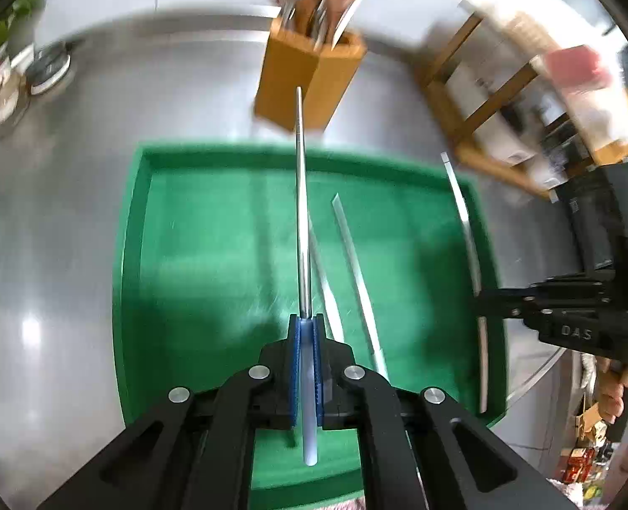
the spot at x=195, y=239 camera range ... 170 mm.
the wooden utensil block near x=307, y=80 camera range ... 164 mm.
distance camera to the green tray near x=131, y=239 ... 135 mm.
the spot at x=313, y=477 depth value ... 143 mm.
distance from camera to the spot at x=431, y=70 ... 321 mm.
the spot at x=234, y=466 observed depth ... 40 mm.
depth of the spot at x=379, y=302 ... 199 mm.
nearest pick (the spot at x=429, y=311, the spot at x=528, y=227) ... The spot at x=429, y=311.
